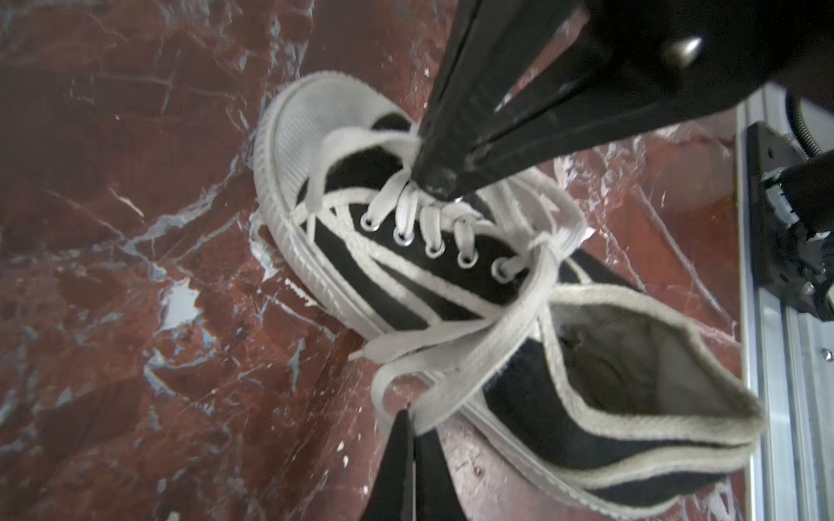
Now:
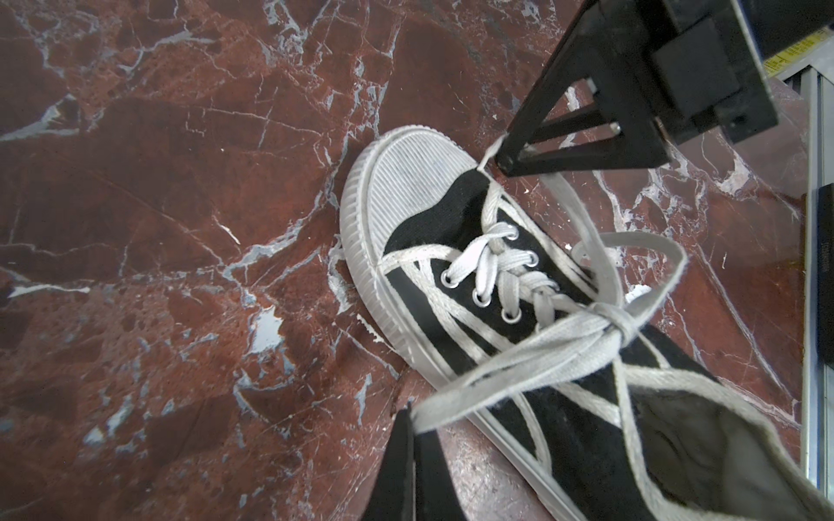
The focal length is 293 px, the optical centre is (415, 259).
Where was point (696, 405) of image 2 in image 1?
[630, 323]
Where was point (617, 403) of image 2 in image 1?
[537, 318]
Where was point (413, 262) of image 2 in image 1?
[329, 208]
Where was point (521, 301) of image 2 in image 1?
[443, 232]
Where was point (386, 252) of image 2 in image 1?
[299, 201]
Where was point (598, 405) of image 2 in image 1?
[520, 324]
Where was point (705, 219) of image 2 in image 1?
[643, 162]
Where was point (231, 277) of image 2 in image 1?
[135, 252]
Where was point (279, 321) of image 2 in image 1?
[195, 293]
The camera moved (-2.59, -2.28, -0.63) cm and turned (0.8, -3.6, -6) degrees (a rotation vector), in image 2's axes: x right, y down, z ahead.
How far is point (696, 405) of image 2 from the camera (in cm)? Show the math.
In image 1: (630, 323)
Lens distortion: small, but non-square pixels can throw off triangulation
Estimated depth ~ 13.4 cm
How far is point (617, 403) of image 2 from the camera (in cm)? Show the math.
In image 1: (537, 318)
Lens distortion: small, but non-square pixels can throw off triangulation
Estimated depth ~ 10.1 cm
